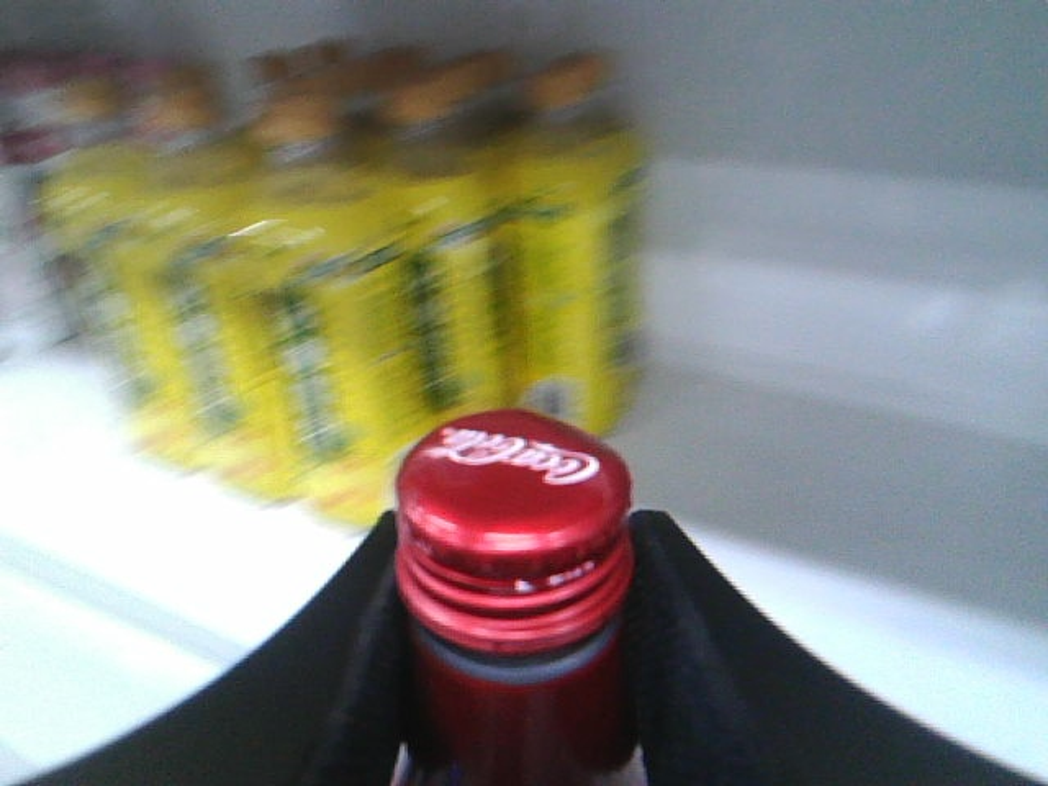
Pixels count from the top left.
Question: The red cap seen at (514,552) width (m)?
Answer: 0.025

